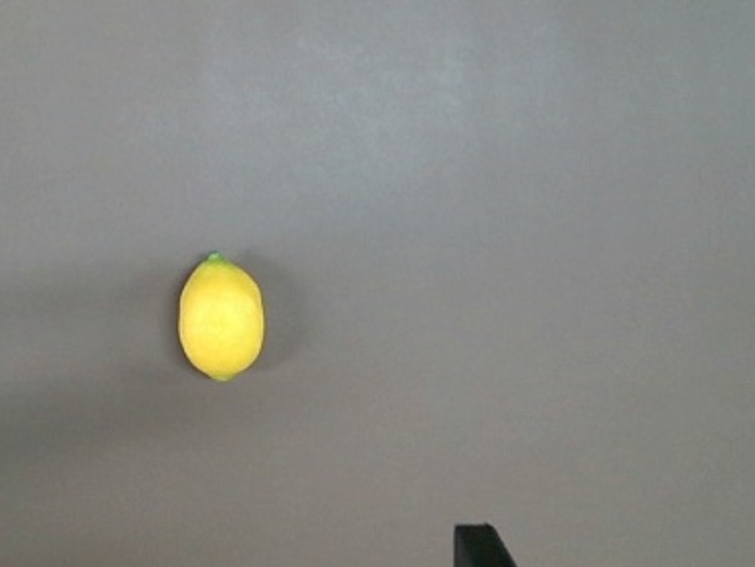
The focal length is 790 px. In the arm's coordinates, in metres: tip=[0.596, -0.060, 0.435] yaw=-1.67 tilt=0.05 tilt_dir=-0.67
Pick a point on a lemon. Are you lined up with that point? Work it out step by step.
Lemon: at (221, 308)
Where the gripper would land: (243, 295)
Gap right in the picture ≈ -0.015 m
Gap up in the picture ≈ -0.009 m
Picture right, in the arm's axes = (cos(yaw), sin(yaw)) = (cos(-1.67), sin(-1.67)) = (-0.099, -0.995)
Picture up, in the arm's axes = (-sin(yaw), cos(yaw)) = (0.995, -0.099)
Move = gap right * picture right + gap up * picture up = -0.015 * (-0.099, -0.995) + (-0.009) * (0.995, -0.099) = (-0.007, 0.016) m
Target = tip + move = (0.596, -0.060) + (-0.007, 0.016) = (0.589, -0.044) m
Length of the move = sqrt((-0.007)^2 + 0.016^2) = 0.017 m
Lined up (within 0.02 m)? 0.017 < 0.02, so yes
